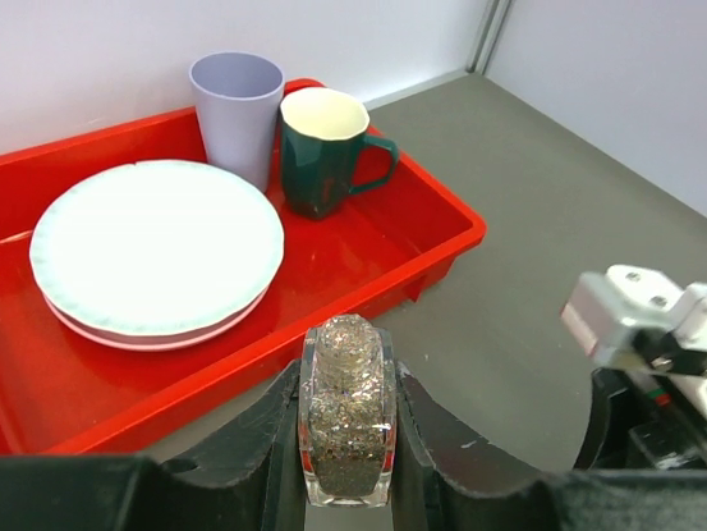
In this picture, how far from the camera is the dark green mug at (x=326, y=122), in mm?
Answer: 480 mm
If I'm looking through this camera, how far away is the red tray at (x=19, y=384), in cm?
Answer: 38.2 cm
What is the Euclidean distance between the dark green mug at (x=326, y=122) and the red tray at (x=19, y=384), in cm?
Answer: 34.7 cm
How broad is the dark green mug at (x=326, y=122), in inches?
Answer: 3.8 in
